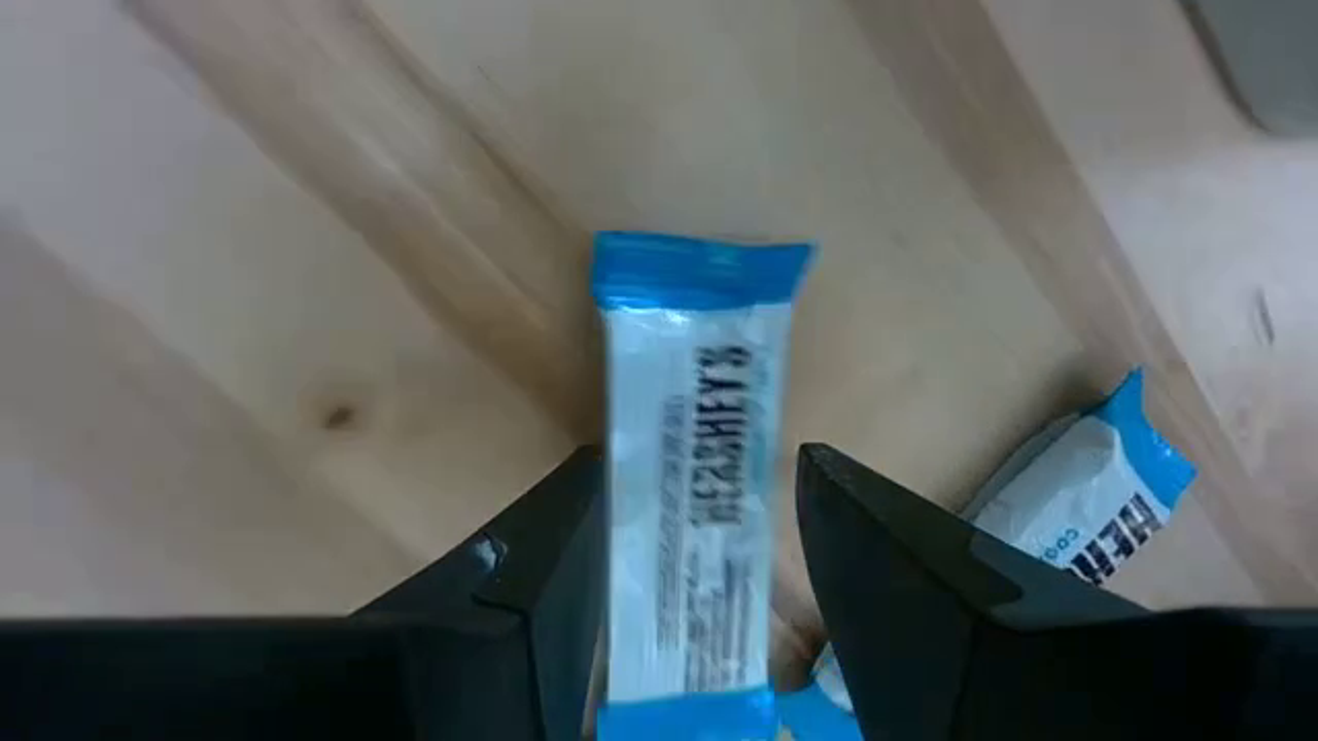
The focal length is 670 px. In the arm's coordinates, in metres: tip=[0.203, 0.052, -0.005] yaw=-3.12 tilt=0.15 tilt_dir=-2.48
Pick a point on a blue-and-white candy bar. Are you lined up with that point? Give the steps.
Blue-and-white candy bar: at (701, 495)
Spot straight below the gripper: (723, 481)
Offset right in the image ≈ -0.004 m
Offset up in the image ≈ -0.002 m
Image right, in the arm's axes = (cos(yaw), sin(yaw)) = (cos(-3.12), sin(-3.12)) = (-1.000, -0.022)
Image up, in the arm's axes = (-sin(yaw), cos(yaw)) = (0.022, -1.000)
Move = offset right × image right + offset up × image up = -0.004 × (-1.000, -0.022) + (-0.002) × (0.022, -1.000) = (0.004, 0.002) m
Target = tip + move = (0.203, 0.052) + (0.004, 0.002) = (0.207, 0.054) m
Distance to move = √(0.004² + 0.002²) = 0.004 m
Lined up (within 0.02 m)? 0.004 < 0.02, so yes
